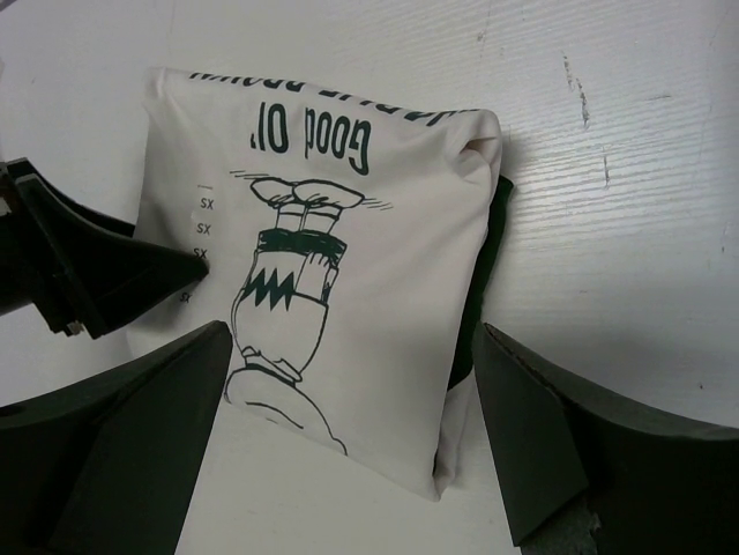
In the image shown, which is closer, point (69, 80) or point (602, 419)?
point (602, 419)

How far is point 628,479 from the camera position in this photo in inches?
2.43

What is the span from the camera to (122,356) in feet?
1.380

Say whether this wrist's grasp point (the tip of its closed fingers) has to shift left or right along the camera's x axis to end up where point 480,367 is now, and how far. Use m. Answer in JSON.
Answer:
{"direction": "right", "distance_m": 0.041}

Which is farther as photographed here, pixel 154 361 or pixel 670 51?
pixel 670 51

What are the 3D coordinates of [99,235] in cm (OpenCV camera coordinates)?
(-16.3, -3.0, 27.1)

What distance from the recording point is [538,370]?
0.102m

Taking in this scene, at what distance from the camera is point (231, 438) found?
36.4 centimetres

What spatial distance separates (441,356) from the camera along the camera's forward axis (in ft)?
0.779

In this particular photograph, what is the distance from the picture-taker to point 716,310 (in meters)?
0.209

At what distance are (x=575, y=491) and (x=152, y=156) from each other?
352 mm

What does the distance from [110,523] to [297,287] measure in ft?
0.648

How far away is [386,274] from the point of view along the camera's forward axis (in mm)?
248

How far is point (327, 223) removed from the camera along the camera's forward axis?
10.79 inches

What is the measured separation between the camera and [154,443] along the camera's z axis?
3.87 inches

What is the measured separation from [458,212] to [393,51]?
117 millimetres

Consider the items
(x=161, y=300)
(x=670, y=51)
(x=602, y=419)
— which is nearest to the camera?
(x=602, y=419)

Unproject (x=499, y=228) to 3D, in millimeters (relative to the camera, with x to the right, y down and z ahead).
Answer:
(70, -30, 246)

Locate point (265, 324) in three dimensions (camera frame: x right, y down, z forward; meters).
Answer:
(-0.066, 0.025, 0.283)

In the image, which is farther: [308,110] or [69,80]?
[69,80]

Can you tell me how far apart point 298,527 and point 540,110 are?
328 mm

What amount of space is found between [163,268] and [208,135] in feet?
0.313

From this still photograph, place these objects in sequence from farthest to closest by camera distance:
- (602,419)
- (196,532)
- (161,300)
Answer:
(196,532)
(161,300)
(602,419)

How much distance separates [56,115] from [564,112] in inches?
18.14

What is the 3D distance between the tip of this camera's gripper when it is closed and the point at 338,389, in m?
0.123

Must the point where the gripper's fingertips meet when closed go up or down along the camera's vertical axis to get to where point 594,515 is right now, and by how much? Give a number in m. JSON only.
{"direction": "down", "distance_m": 0.021}

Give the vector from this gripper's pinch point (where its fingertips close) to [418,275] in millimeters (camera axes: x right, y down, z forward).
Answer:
(32, -21, 88)
